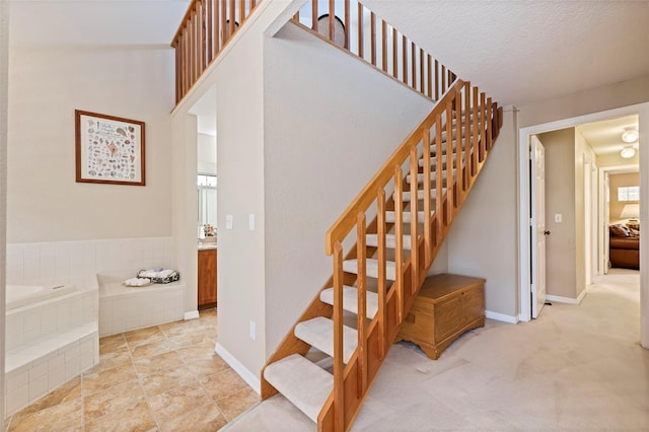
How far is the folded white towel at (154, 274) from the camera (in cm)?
333.2
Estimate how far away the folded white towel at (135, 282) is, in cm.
318.4
